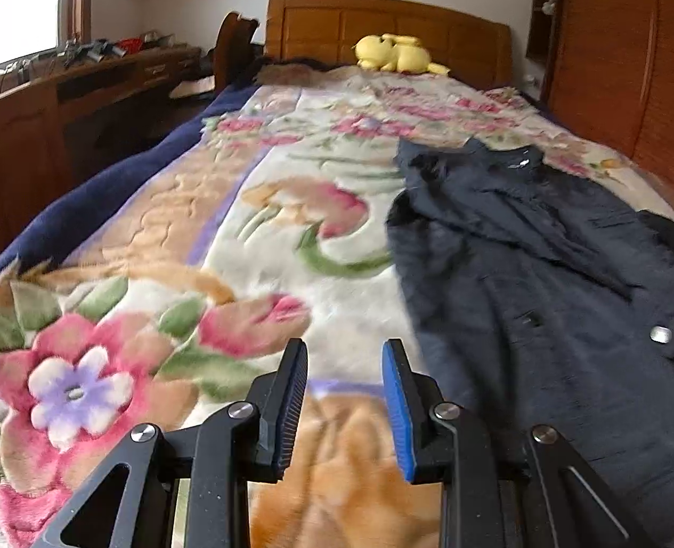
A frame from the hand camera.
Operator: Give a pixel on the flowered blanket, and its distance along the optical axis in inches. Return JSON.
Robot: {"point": [140, 257], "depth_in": 11.7}
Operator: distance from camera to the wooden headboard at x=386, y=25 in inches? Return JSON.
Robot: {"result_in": 56.7}
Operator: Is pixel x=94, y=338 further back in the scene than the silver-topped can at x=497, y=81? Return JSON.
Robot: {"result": null}
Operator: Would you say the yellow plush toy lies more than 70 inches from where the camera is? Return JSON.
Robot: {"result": false}
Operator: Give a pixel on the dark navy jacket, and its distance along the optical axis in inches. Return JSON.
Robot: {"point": [540, 284], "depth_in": 10.5}
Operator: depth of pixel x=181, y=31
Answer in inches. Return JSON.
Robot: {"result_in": 57.3}
